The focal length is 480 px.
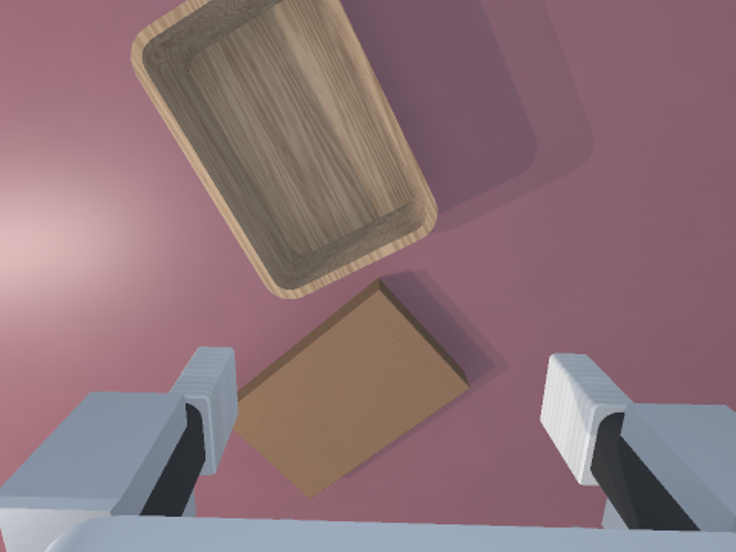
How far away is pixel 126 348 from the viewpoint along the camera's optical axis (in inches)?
17.36

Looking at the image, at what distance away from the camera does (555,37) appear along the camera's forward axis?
35.8 centimetres

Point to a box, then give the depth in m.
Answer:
[347,390], 0.423 m

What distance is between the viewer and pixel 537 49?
0.361m

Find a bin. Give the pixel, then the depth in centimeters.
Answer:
(285, 121), 37.1 centimeters

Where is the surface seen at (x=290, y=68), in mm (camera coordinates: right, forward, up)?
(-59, 358, 159)

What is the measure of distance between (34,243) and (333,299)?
0.270 m

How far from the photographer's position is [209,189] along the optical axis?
0.304m

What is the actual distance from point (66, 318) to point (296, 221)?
0.781 feet

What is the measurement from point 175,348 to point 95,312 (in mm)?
80

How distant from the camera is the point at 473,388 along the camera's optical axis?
459mm

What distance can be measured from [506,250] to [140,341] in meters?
0.342

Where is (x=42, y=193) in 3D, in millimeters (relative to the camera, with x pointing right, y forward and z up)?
(-278, 390, 70)

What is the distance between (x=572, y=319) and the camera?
17.15 inches

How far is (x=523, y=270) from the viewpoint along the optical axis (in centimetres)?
41.9

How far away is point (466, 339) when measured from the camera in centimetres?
44.1
